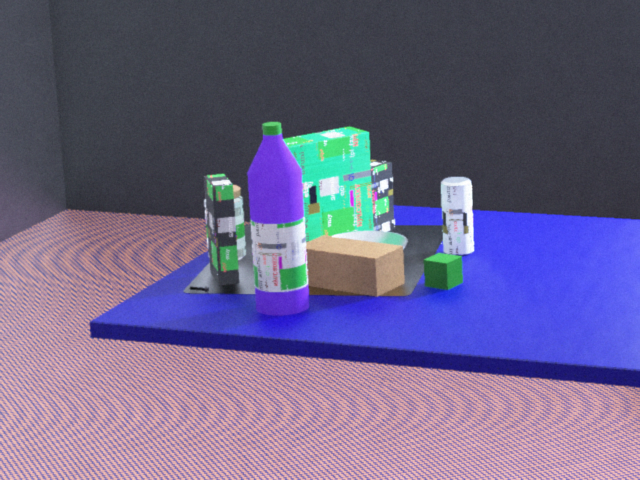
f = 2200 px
Q: What distance is the cube at 443,271 from the camera at? Answer in m.
A: 3.68
Q: i need the depth for the spot at pixel 506,409
Answer in m.
A: 5.79
Q: From where this photo was taken, how far away is the bottle at 277,227? Answer in m.
A: 3.56
Q: Estimate depth: the box at 354,265. Answer in m.
A: 3.68
Q: I want to know how far the spot at pixel 243,183 is from the camera. Answer in m.
A: 7.73
